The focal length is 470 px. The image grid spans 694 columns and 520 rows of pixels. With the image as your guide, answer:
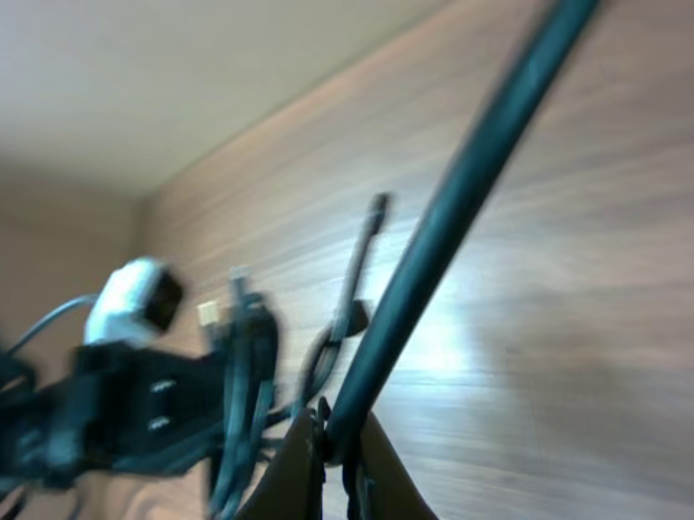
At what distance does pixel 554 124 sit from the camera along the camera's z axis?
15.81 inches

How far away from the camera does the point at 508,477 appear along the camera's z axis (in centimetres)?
37.3

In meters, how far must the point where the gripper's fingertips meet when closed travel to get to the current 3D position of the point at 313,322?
0.476

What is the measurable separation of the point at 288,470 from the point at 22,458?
0.891ft

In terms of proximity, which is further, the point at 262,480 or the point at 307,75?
the point at 307,75

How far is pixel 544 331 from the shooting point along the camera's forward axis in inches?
14.76

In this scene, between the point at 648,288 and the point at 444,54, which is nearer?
the point at 648,288

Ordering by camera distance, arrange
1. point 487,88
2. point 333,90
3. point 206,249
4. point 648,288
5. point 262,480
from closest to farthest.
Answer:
point 262,480, point 648,288, point 487,88, point 333,90, point 206,249

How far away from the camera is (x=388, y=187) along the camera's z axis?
52.3 centimetres

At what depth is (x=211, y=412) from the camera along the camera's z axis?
26.2cm

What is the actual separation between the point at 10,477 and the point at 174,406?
0.102m

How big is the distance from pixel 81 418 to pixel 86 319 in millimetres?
801

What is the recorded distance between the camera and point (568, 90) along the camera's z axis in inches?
15.66

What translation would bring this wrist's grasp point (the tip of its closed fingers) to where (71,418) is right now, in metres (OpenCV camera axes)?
(-0.140, 0.047, 0.143)

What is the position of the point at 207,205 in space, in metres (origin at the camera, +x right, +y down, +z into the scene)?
(-0.245, -0.095, 0.818)

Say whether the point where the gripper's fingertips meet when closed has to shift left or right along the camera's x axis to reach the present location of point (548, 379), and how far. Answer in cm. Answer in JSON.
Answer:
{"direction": "right", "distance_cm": 15.8}

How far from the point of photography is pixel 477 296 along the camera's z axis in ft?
1.383

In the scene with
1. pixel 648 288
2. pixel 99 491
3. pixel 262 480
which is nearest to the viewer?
pixel 262 480

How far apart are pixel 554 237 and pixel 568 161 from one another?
65 millimetres

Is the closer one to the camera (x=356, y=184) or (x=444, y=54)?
(x=444, y=54)

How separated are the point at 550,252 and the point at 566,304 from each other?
4.4 centimetres

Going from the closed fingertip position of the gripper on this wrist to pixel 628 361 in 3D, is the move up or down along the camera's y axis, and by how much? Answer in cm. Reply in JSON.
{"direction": "down", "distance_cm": 3.7}

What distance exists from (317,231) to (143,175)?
517 millimetres

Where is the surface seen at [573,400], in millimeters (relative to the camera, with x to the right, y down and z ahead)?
(169, 105, 350)

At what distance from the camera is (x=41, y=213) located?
91.5 cm

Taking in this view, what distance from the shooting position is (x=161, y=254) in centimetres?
92.0

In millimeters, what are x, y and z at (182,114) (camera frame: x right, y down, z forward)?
(-255, -226, 722)
